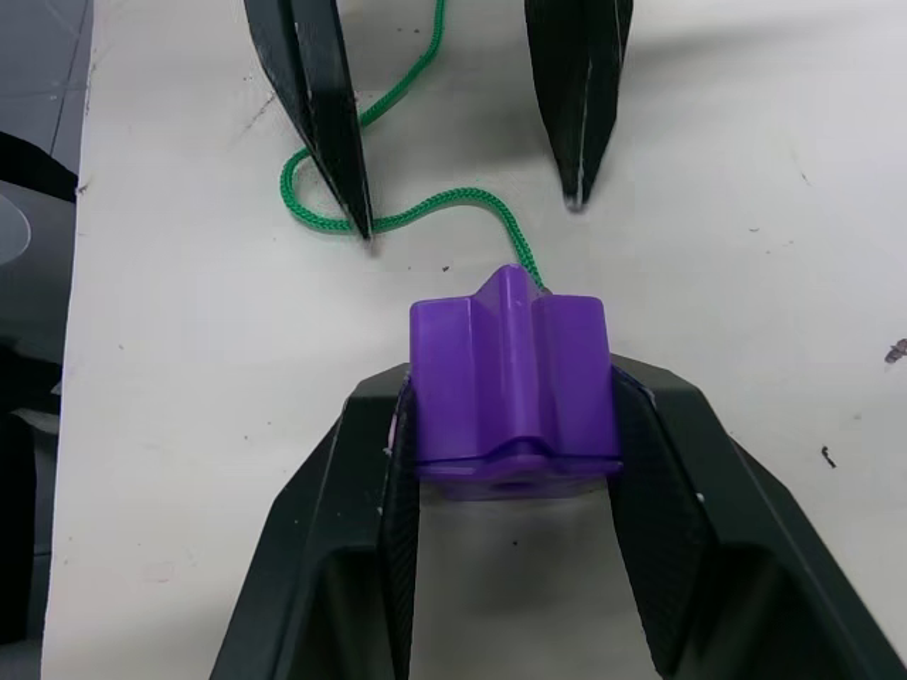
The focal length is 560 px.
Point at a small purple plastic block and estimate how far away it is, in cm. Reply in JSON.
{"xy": [512, 357], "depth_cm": 7.7}
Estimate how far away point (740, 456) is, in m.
0.066
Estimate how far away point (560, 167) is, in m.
0.127
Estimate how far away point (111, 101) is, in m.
0.144
